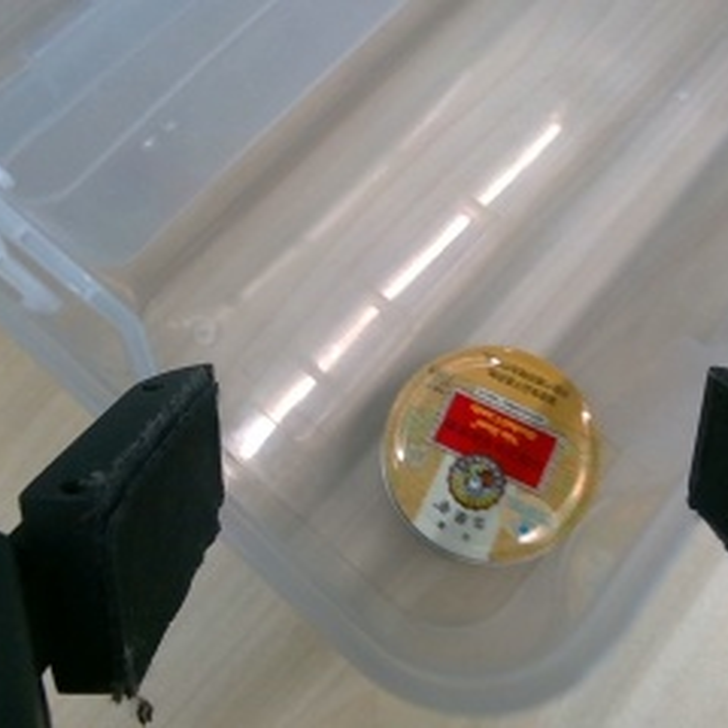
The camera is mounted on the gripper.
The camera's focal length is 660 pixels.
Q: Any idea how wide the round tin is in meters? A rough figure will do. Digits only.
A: 0.07
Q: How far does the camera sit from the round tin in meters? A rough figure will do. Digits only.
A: 0.21
